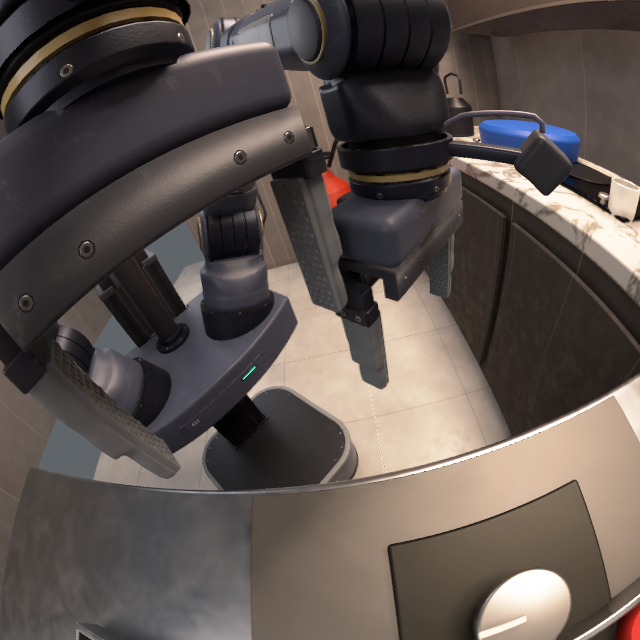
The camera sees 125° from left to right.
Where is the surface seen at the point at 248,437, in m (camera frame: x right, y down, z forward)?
(-0.262, 0.430, 0.994)

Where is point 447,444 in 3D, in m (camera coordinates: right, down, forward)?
(0.511, 0.499, 1.027)

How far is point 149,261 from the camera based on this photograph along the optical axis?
578 mm

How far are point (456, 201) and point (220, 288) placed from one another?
1.430ft

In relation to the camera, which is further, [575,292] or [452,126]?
[452,126]

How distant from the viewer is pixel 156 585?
6.95 inches

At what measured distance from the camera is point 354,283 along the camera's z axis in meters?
0.161

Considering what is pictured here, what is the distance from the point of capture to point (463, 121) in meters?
1.144

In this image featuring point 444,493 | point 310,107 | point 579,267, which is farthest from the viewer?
point 310,107

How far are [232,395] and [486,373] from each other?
1072 mm

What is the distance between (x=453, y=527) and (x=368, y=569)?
3.01 inches

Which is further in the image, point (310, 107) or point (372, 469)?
point (310, 107)

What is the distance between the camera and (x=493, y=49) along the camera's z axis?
3.905 ft

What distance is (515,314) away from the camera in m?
0.796

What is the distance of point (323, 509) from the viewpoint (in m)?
0.221

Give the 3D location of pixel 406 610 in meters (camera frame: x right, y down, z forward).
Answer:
(0.064, 0.216, 0.134)

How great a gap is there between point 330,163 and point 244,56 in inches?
65.80

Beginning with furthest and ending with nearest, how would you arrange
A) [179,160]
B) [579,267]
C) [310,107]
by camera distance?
[310,107], [579,267], [179,160]

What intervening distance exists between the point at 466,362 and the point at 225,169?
1435 mm

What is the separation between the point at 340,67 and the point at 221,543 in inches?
14.36

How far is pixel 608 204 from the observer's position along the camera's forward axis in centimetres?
43.6

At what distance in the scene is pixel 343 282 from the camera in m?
0.165
